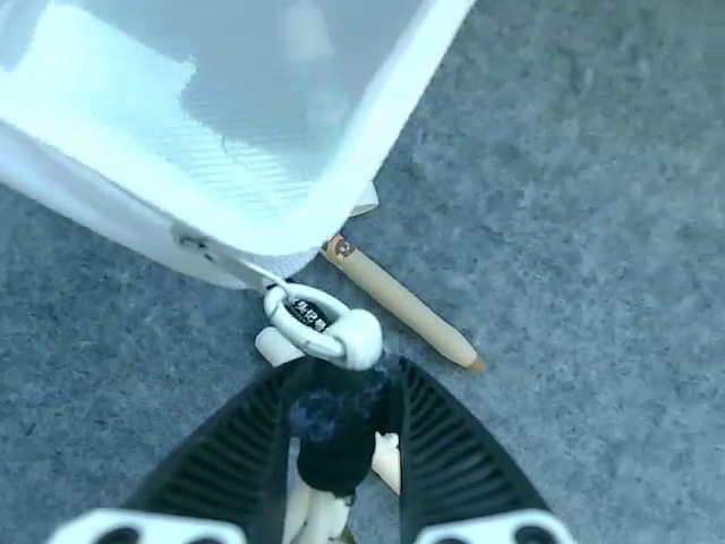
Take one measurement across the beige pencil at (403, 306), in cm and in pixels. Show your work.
True size ~ 1.1 cm
Edges: (396, 316), (414, 294)
Size in the image = sqrt((414 - 396)**2 + (316 - 294)**2) = 28 px
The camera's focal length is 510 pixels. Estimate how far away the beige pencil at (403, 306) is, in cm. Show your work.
Depth = focal length * true size / size in the image = 510 * 1.1 / 28 = 20.0 cm
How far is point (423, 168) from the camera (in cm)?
20.8
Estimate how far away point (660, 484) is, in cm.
20.0
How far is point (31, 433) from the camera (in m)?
0.205
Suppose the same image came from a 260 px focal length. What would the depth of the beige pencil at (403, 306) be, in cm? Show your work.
Depth = focal length * true size / size in the image = 260 * 1.1 / 28 = 10.2 cm
